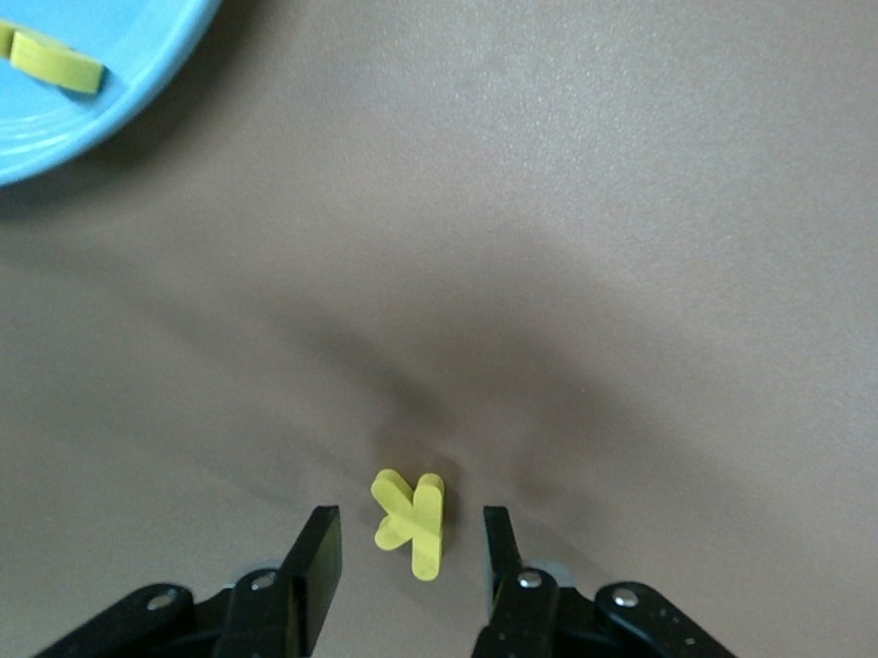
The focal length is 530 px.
In the gripper frame, the vertical correction needed to align with the blue plate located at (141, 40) is 142 mm up.
Relative to the gripper, the blue plate is on the left.
